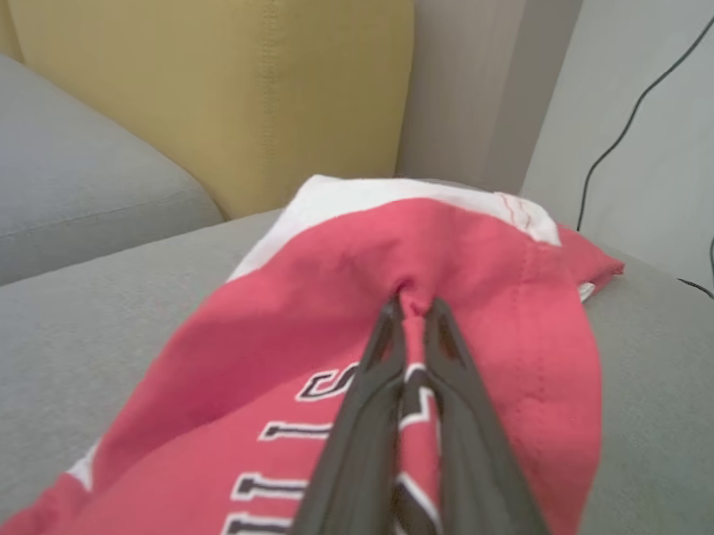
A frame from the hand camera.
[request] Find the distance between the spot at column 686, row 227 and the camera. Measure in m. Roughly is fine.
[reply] about 0.66 m
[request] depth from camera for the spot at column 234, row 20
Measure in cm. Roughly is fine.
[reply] about 50 cm
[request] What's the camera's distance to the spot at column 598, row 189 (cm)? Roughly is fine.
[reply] about 76 cm
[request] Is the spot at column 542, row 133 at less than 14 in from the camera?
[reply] no
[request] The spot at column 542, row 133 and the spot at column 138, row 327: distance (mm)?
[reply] about 829 mm
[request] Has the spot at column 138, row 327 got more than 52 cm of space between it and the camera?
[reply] no
